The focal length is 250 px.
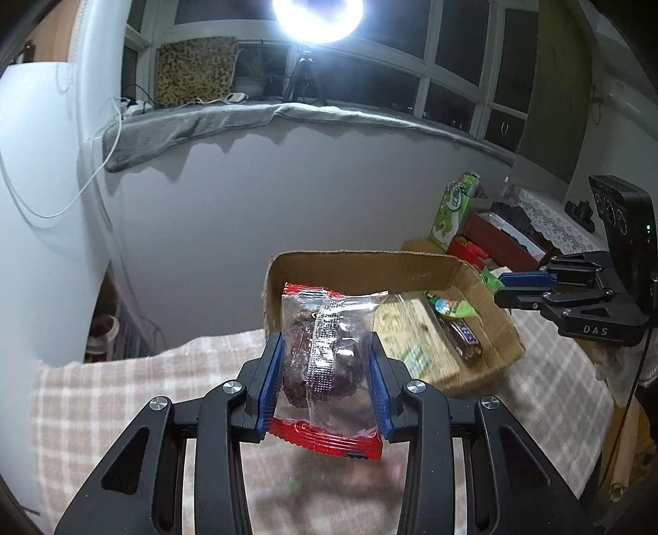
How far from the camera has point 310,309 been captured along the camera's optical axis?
0.120 metres

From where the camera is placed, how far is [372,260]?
297 mm

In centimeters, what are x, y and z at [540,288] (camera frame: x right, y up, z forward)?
(17.2, -1.2, 14.7)

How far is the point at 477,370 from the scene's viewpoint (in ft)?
0.793

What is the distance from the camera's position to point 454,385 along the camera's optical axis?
6.66 inches

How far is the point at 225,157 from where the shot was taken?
49.4 cm

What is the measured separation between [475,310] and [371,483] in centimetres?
24.3

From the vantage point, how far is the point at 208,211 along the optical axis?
553mm

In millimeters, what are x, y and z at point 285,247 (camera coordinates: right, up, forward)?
(-112, 76, 715)

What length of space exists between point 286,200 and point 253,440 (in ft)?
2.011

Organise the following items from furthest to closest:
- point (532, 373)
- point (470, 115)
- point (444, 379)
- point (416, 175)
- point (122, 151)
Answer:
point (470, 115)
point (416, 175)
point (122, 151)
point (532, 373)
point (444, 379)

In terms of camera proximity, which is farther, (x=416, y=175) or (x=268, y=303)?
(x=416, y=175)

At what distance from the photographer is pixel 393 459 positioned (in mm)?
173

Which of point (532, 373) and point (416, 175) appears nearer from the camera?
point (532, 373)

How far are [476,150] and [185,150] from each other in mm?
968

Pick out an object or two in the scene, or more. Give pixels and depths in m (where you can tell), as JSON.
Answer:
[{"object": "checked cloth", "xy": [123, 390], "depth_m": 0.174}, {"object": "grey towel", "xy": [197, 123], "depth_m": 0.413}, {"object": "bright ring light", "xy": [313, 19]}, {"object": "cardboard box", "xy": [362, 268], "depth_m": 0.300}]

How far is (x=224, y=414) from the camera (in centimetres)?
6.4

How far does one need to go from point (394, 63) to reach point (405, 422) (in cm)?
169.6
